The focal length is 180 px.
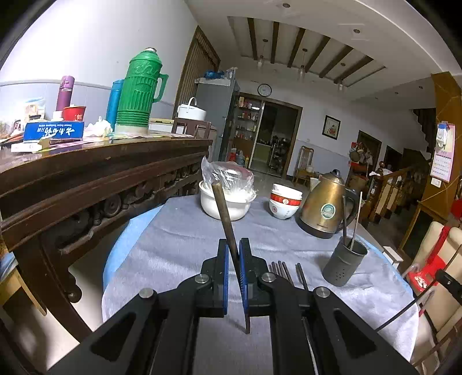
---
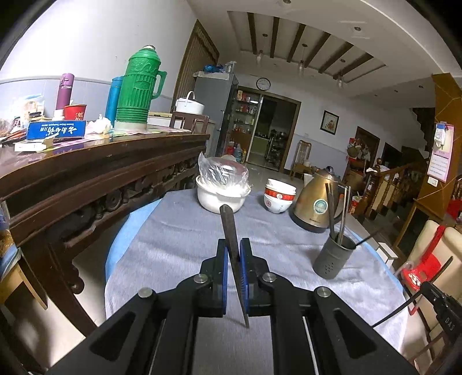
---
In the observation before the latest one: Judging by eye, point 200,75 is 105.4 inches from the camera.
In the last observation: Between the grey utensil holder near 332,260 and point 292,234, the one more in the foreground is the grey utensil holder near 332,260.
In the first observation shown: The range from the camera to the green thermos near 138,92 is 17.6 inches.
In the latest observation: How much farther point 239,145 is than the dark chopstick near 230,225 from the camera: 166.9 inches.
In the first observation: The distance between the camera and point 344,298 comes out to 11.3 inches.
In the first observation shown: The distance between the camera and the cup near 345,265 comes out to 12.2 inches.
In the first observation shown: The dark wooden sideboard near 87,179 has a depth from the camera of 9.8 inches.
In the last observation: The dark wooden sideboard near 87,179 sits 10.3 inches from the camera.
